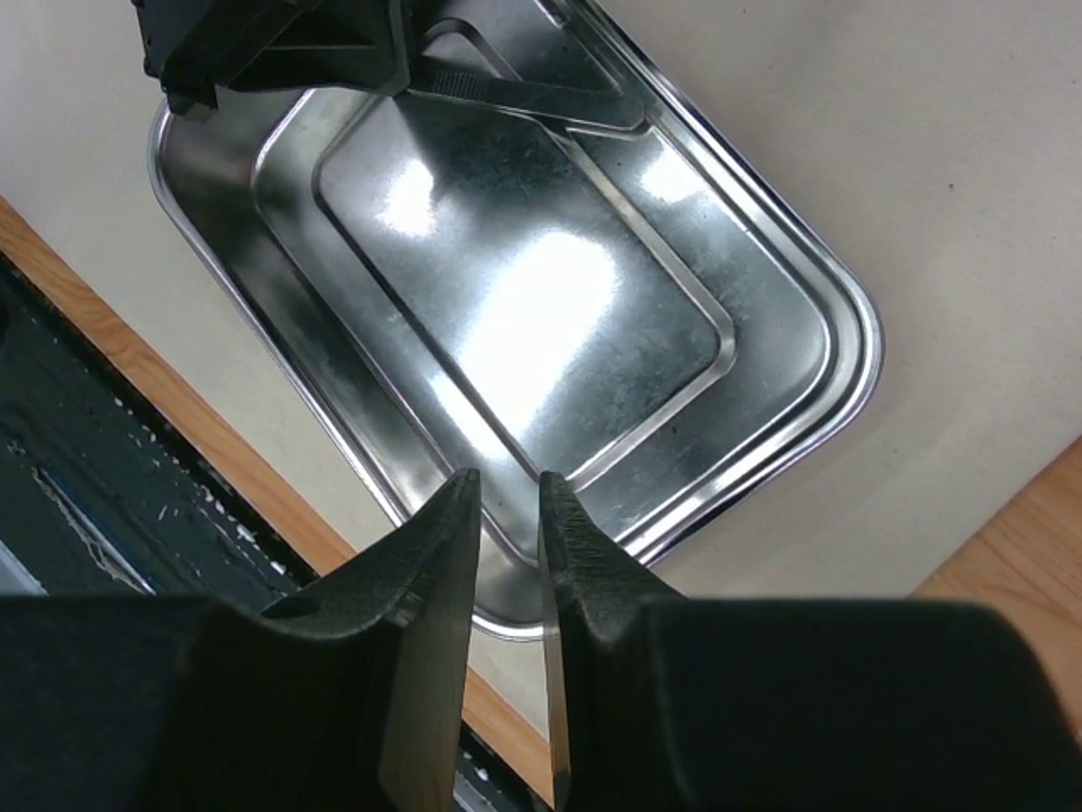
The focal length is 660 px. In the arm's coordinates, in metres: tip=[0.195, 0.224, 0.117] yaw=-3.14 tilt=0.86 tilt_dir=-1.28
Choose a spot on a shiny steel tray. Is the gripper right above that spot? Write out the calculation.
Shiny steel tray: at (513, 296)
Spot straight below the gripper: (603, 441)
Error right in the image ~ -0.035 m
Error up in the image ~ 0.053 m
Image right, in the arm's axes = (cos(yaw), sin(yaw)) = (cos(-3.14), sin(-3.14)) = (-1.000, -0.002)
Image up, in the arm's axes = (-sin(yaw), cos(yaw)) = (0.002, -1.000)
Move = error right * image right + error up * image up = -0.035 * (-1.000, -0.002) + 0.053 * (0.002, -1.000) = (0.035, -0.053) m
New position = tip + move = (0.195, 0.224) + (0.035, -0.053) = (0.230, 0.171) m
Length of the move = sqrt(0.035**2 + (-0.053)**2) = 0.064 m
Lined up (within 0.02 m)? 0.064 >= 0.02, so no
